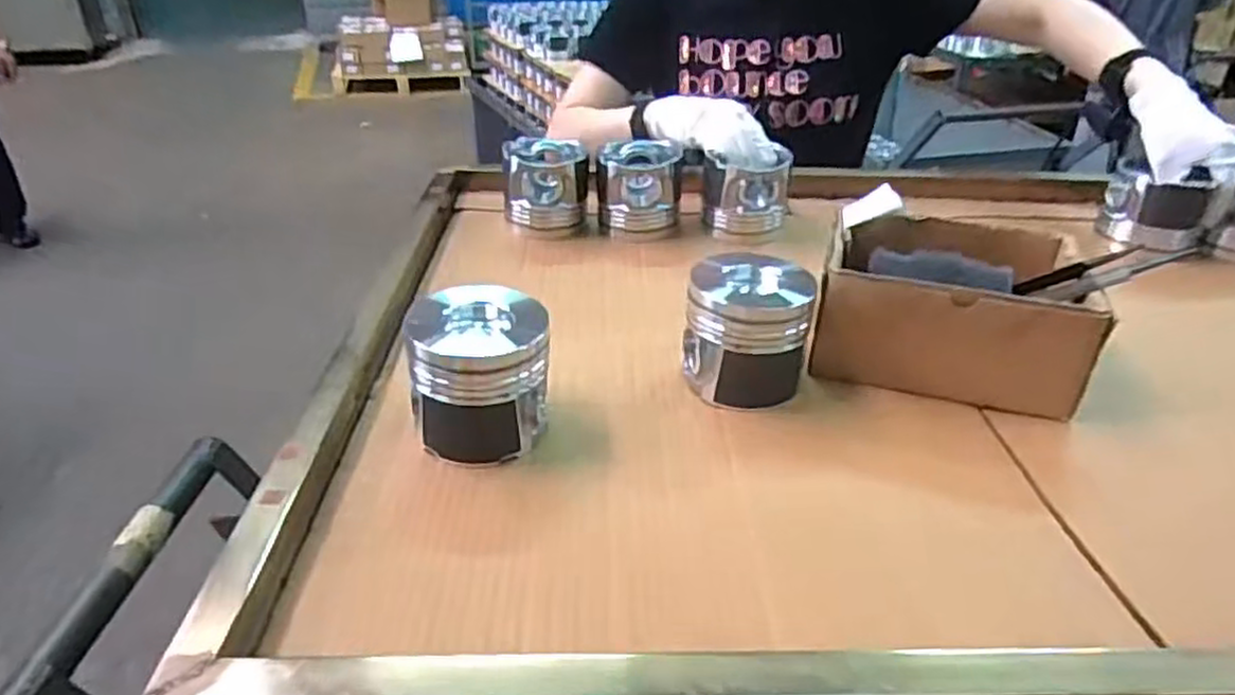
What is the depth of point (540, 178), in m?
0.826
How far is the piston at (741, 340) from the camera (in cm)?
58.5
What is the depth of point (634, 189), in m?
0.829
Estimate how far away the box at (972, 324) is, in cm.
62.9
